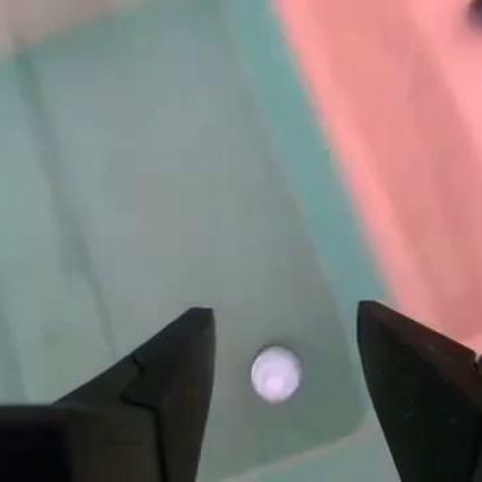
Centering the claw on the white cap at (275, 372) means moving it 0.0 centimetres to the left and 4.5 centimetres down.
Looking down the gripper's axis, the fingertips are behind the white cap at (275, 372) by 3.6 centimetres.
